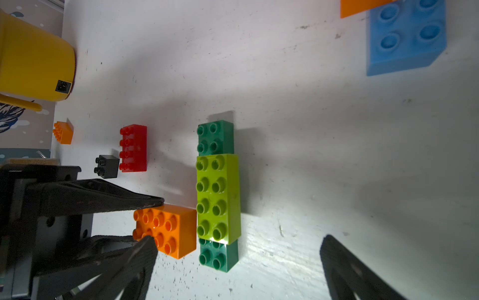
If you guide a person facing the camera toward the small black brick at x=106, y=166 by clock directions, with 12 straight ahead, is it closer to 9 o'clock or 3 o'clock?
3 o'clock.

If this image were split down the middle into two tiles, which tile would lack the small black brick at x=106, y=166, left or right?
Right.

